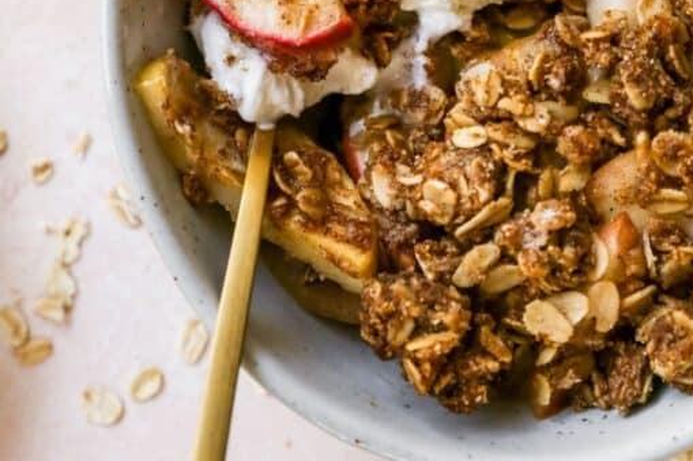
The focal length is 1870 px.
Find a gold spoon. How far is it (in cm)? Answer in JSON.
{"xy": [234, 308], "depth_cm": 32.9}
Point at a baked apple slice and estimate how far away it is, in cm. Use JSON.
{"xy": [222, 163], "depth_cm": 33.9}
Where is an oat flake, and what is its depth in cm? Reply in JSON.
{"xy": [71, 238], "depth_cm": 39.1}
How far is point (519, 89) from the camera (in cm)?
33.6
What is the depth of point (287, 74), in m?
0.34
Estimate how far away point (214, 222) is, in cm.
34.7
